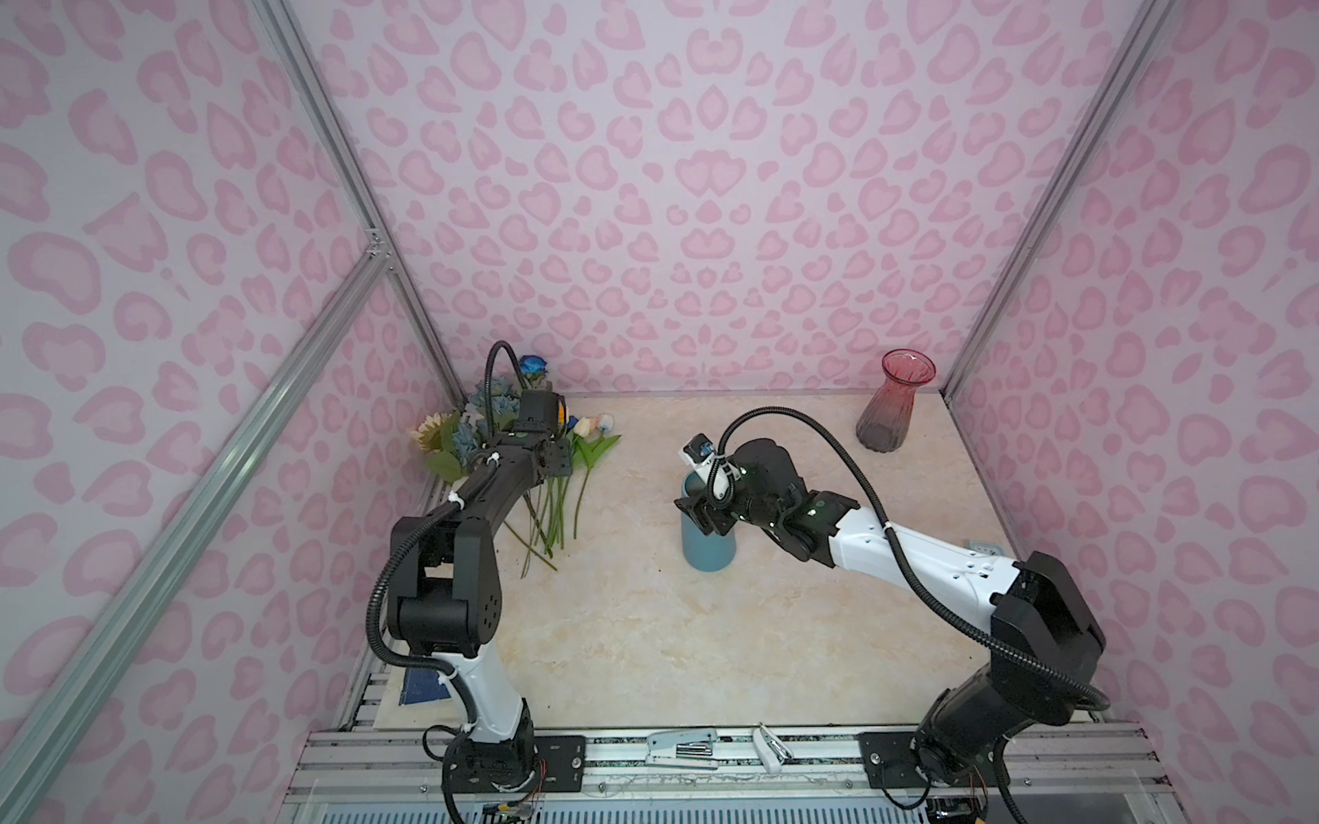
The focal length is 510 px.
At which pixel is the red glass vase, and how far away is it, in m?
(883, 423), 1.062 m
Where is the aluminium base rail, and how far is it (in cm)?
(783, 776), 73.8 cm
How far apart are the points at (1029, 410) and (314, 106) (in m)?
1.329
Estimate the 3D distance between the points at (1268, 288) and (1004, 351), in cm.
47.0
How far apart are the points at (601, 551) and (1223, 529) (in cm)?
90.7
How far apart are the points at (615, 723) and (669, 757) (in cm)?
10.2
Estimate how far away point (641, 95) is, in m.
0.799
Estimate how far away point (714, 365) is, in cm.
120.3
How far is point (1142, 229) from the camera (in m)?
0.768
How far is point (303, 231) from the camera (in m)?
0.774
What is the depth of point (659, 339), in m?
1.145
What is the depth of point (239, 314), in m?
0.667
